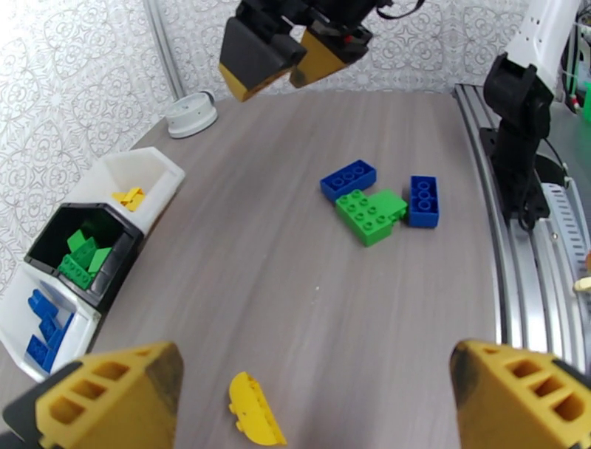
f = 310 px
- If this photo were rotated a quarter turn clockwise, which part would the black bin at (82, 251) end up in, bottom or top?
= top
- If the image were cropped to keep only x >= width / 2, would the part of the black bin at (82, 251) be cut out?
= yes
